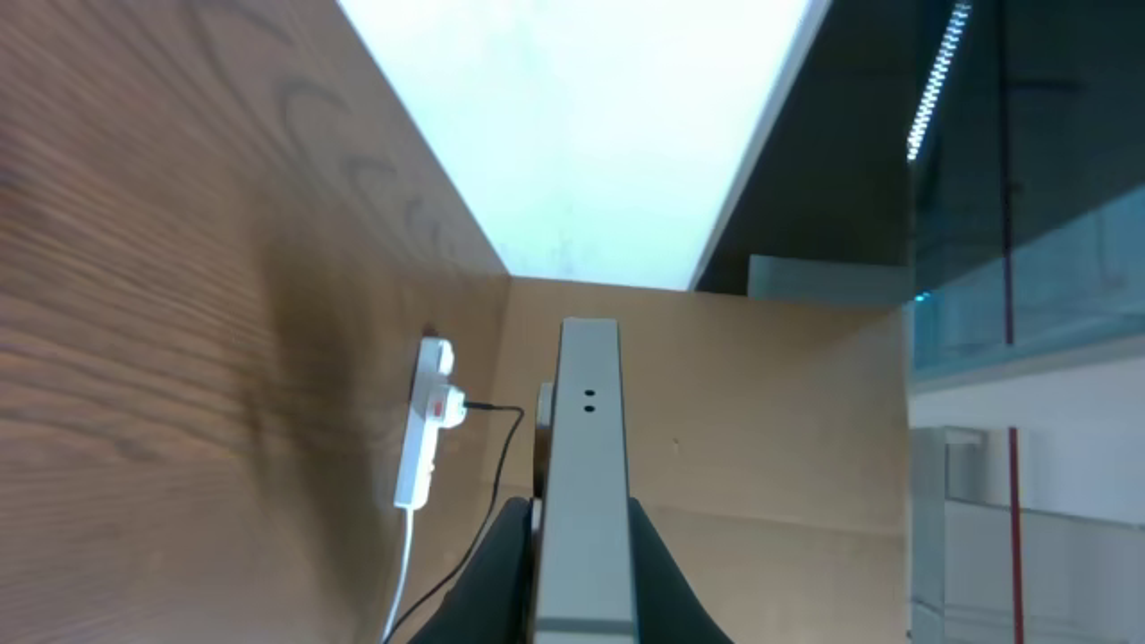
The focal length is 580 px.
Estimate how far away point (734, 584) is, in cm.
100.9
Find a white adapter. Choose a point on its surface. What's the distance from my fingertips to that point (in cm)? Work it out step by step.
Where the fingertips would meet: pixel (571, 528), depth ≈ 9.5 cm
White adapter: pixel (435, 399), depth ≈ 68.6 cm
Ahead = object depth - fingertip depth = 68.6 - 9.5 = 59.1 cm
Right of the fingertips ≈ -16.6 cm
Down from the fingertips ≈ 5.7 cm
Total distance = √(ahead² + right² + down²) = √(59.1² + (-16.6)² + 5.7²) = 61.7 cm
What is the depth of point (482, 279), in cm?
98.8
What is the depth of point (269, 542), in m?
0.441
